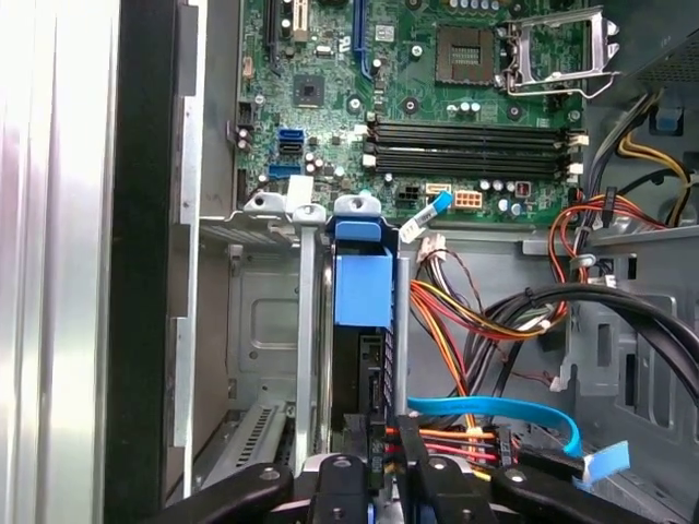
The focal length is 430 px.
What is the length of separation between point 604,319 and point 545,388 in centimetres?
8.3

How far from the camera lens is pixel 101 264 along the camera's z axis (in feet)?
0.472

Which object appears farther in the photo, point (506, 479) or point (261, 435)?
point (261, 435)

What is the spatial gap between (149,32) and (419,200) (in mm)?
201

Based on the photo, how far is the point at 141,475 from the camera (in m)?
0.141

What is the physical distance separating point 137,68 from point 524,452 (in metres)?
0.171

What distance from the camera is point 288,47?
0.298 m

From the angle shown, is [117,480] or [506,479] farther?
[117,480]

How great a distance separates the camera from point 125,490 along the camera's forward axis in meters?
0.140

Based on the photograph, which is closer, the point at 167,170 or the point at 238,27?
the point at 167,170

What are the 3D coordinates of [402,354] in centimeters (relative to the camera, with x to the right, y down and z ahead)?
(2.1, 3.4, 17.1)

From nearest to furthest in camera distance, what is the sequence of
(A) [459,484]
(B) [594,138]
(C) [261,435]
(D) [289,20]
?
(A) [459,484], (C) [261,435], (D) [289,20], (B) [594,138]

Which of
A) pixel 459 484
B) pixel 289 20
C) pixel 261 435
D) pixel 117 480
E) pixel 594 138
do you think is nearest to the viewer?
pixel 459 484

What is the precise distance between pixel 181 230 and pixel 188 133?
34 millimetres

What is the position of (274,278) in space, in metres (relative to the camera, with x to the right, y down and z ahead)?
(-0.055, 0.008, 0.315)

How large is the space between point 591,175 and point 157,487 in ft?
1.047

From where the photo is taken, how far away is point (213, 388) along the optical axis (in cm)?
25.9

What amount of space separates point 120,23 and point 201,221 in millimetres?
70

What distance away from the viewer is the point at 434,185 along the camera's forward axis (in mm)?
299

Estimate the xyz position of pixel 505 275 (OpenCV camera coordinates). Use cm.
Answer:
(11.5, 0.6, 31.9)

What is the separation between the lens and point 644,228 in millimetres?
270

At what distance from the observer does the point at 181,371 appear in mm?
148

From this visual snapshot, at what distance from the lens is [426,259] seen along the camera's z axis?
0.992 feet
